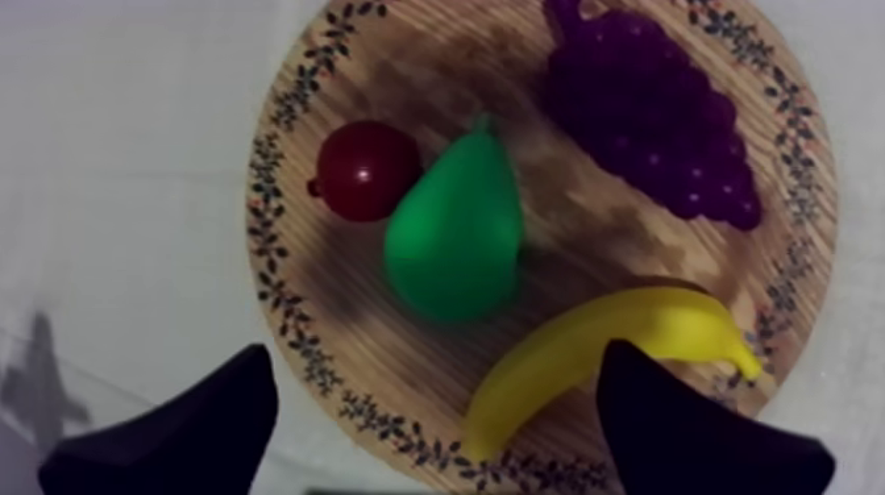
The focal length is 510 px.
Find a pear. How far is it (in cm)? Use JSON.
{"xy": [456, 229], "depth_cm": 19.7}
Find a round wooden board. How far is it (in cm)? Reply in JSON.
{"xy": [407, 62], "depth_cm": 24.4}
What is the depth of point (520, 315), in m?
0.24
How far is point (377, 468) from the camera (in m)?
0.27
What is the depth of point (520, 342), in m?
0.22
